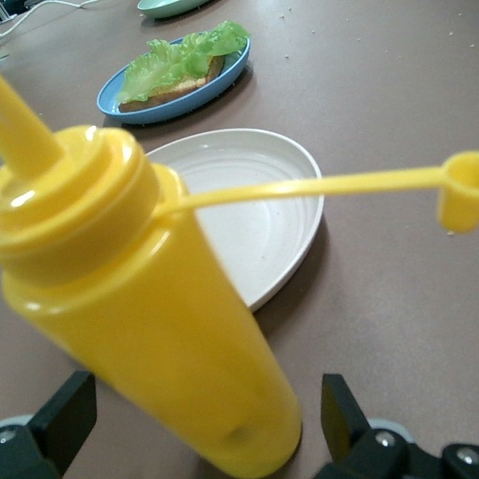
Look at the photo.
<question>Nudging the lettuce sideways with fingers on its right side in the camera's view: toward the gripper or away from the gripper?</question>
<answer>away from the gripper</answer>
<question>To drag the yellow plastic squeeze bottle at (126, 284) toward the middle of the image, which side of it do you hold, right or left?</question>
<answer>right</answer>
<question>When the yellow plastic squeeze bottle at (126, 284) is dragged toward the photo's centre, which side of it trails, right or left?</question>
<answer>left</answer>
